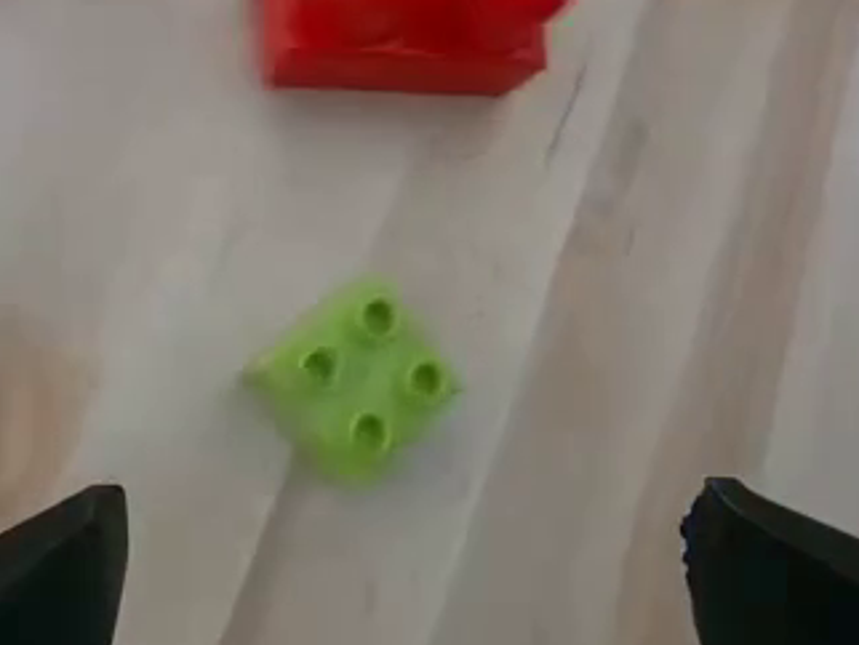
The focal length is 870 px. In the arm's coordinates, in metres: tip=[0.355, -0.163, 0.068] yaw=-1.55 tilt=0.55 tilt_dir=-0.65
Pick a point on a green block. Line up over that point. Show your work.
Green block: at (356, 382)
Going straight down, the gripper lands at: (242, 480)
Gap right in the picture ~ 0.017 m
Gap up in the picture ~ 0.021 m
Picture right, in the arm's axes = (cos(yaw), sin(yaw)) = (cos(-1.55), sin(-1.55)) = (0.021, -1.000)
Picture up, in the arm's axes = (-sin(yaw), cos(yaw)) = (1.000, 0.021)
Move = gap right * picture right + gap up * picture up = 0.017 * (0.021, -1.000) + 0.021 * (1.000, 0.021) = (0.021, -0.017) m
Target = tip + move = (0.355, -0.163) + (0.021, -0.017) = (0.376, -0.180) m
Distance to move = sqrt(0.021**2 + (-0.017)**2) = 0.027 m
Lined up before moving (within 0.02 m)? 0.027 >= 0.02, so no
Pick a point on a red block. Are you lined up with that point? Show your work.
Red block: at (409, 6)
Going straight down, the gripper lands at: (242, 480)
Gap right in the picture ~ 0.025 m
Gap up in the picture ~ 0.095 m
Picture right, in the arm's axes = (cos(yaw), sin(yaw)) = (cos(-1.55), sin(-1.55)) = (0.021, -1.000)
Picture up, in the arm's axes = (-sin(yaw), cos(yaw)) = (1.000, 0.021)
Move = gap right * picture right + gap up * picture up = 0.025 * (0.021, -1.000) + 0.095 * (1.000, 0.021) = (0.096, -0.023) m
Target = tip + move = (0.355, -0.163) + (0.096, -0.023) = (0.451, -0.186) m
Distance to move = sqrt(0.096**2 + (-0.023)**2) = 0.099 m
Lined up (within 0.02 m)? 0.099 >= 0.02, so no
